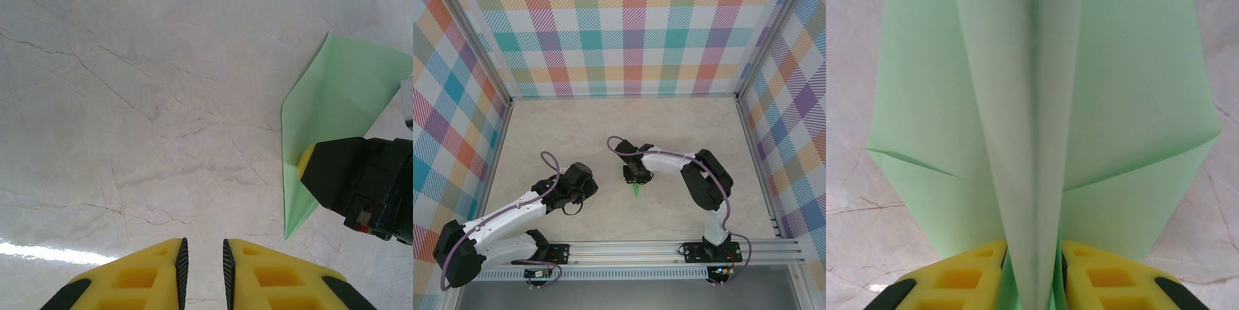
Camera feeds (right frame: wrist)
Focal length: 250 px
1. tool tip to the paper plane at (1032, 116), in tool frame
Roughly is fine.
0cm left; 5cm up; 1cm forward
